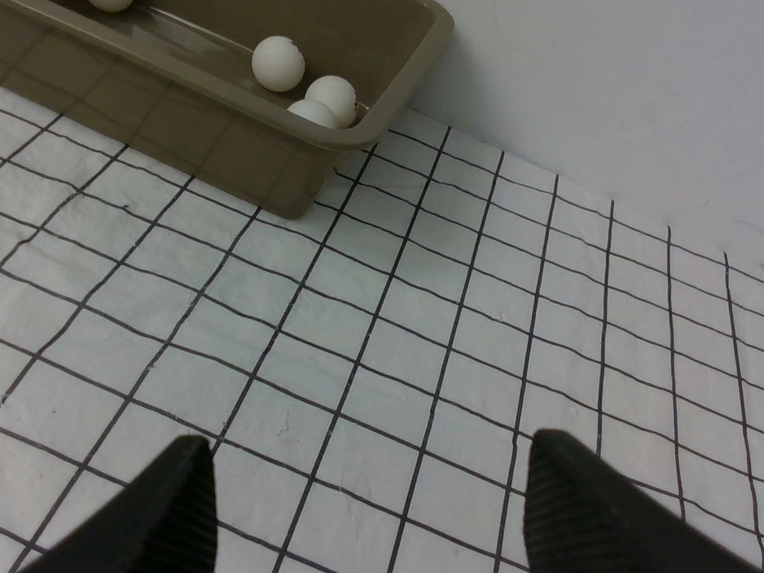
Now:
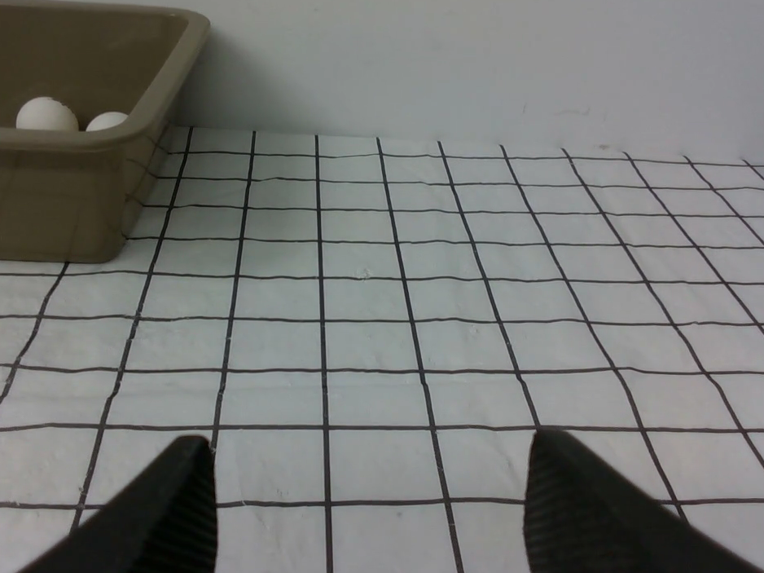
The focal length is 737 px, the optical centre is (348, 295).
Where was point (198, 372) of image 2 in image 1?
[336, 356]
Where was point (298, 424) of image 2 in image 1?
[401, 438]
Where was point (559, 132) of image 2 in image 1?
[728, 236]
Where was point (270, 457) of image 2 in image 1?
[371, 458]
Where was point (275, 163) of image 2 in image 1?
[457, 168]
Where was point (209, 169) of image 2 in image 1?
[399, 153]
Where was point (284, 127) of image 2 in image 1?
[477, 132]
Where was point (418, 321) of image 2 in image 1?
[529, 382]
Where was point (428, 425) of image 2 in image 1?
[504, 484]
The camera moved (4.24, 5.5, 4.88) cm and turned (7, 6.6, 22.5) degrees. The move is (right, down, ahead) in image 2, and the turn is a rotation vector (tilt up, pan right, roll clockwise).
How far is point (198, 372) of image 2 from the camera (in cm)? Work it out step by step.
Match in image 1: (336, 356)
Lens distortion: small
Corrected for the turn = (336, 356) rotated by (-7, -6.6, -22.5) degrees = (294, 463)
Parallax in x = 294 - 198 = 96 px
Pixels from centre = 294 - 348 = -54 px
Depth = (focal length * move right - pixels from centre * move ahead) / parallax = (737 * 4.24 - (-54) * 4.88) / 96 = (3124.88 - (-263.52)) / 96 = 3388.4 / 96 = 35.3 cm
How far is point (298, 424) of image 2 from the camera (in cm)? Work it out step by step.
Match in image 1: (401, 438)
Lens distortion: small
Corrected for the turn = (401, 438) rotated by (-7, -6.6, -22.5) degrees = (388, 515)
Parallax in y = 515 - 424 = 91 px
Pixels from centre = 515 - 295 = 220 px
Depth = (focal length * move down - pixels from centre * move ahead) / parallax = (737 * 5.5 - 220 * 4.88) / 91 = (4053.5 - 1073.6) / 91 = 2979.9 / 91 = 32.7 cm
